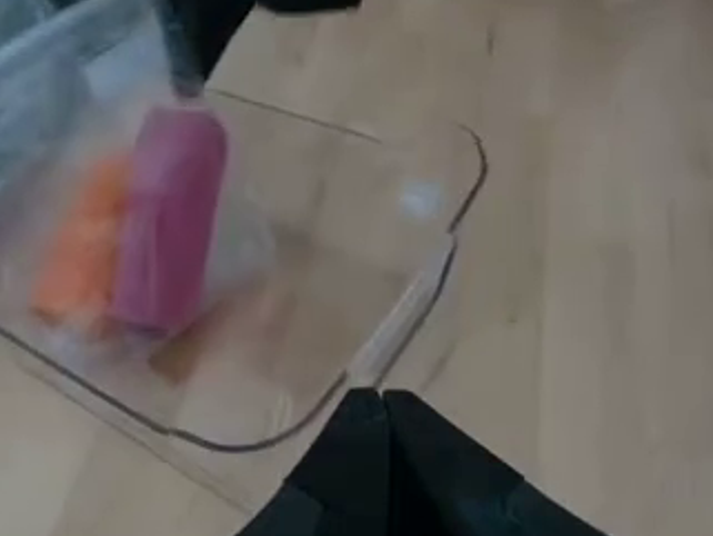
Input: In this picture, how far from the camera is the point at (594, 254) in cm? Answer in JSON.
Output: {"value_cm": 38.4}
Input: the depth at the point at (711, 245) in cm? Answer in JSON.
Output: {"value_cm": 37.8}
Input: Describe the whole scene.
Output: A clear container with a dark line along its rim sits on a light wooden surface, with a pink object and an orange object at the left that seem to be in clear plastic. Black gripper fingers reach in from the bottom edge, and another dark object pokes in at the top. The picture is somewhat blurry.
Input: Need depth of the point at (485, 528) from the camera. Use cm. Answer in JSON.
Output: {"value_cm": 6.4}
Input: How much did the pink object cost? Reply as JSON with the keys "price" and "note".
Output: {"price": null, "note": "The photo doesn't show what it cost, so I can't tell."}
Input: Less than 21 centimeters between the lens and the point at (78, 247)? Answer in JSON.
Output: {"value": false}
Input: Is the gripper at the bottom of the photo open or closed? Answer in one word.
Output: Closed
